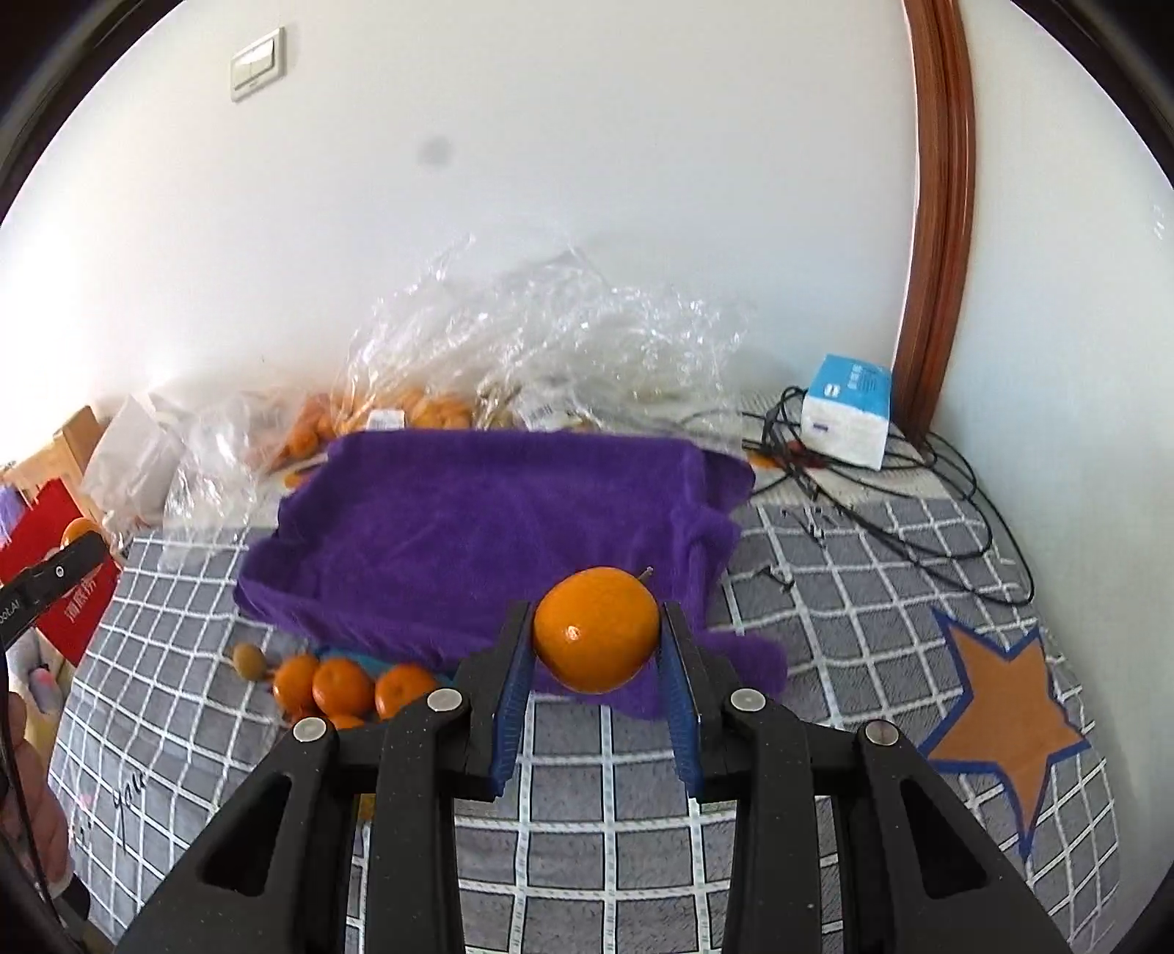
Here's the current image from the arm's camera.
[request] Which way should a wrist camera swing, left or right, to re-center its view from the blue-and-white tissue pack to the orange at (596, 627)?
[reply] Left.
[request] If the image were flipped only top to bottom, which side of the blue-and-white tissue pack would the orange at (596, 627) be on, left or right?
[reply] Left.
[request] Which word should go in the gap of 'in real life, the orange at (596, 627) is ___ than the blue-and-white tissue pack', smaller or bigger?
[reply] Smaller.
[request] If the blue-and-white tissue pack gets picked up only if it is not closer to the camera than the orange at (596, 627), does the blue-and-white tissue pack get picked up?
[reply] Yes.
[request] Which one would leave less free room on a small plate if set down on it, the orange at (596, 627) or the blue-and-white tissue pack?
[reply] The blue-and-white tissue pack.
[request] If the image were displayed upside down on a monitor, which of the orange at (596, 627) or the blue-and-white tissue pack would a viewer see further up the screen?
[reply] The orange.
